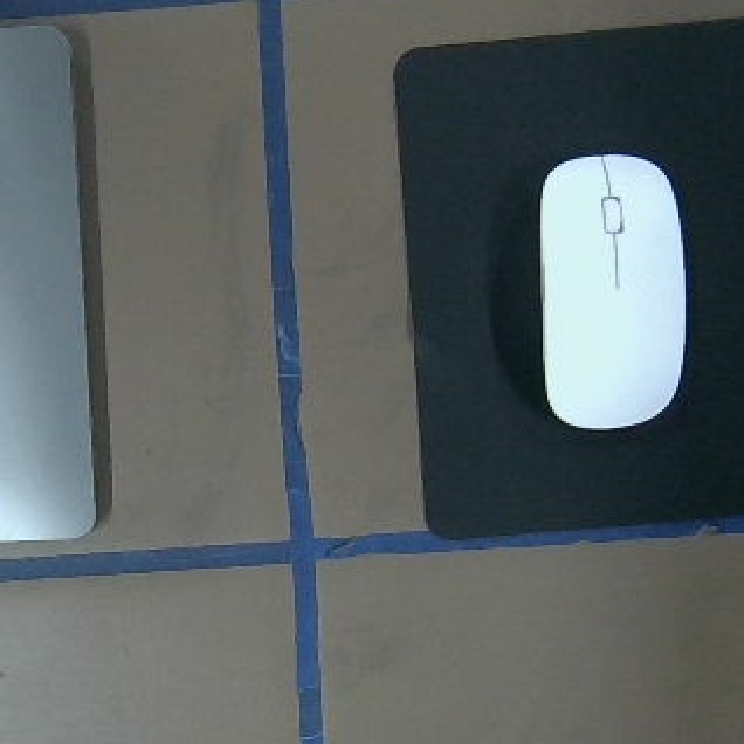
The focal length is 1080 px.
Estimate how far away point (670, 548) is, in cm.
48.1
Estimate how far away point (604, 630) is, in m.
0.484
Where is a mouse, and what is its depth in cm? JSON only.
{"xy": [609, 214], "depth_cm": 44.4}
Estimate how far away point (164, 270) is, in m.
0.469
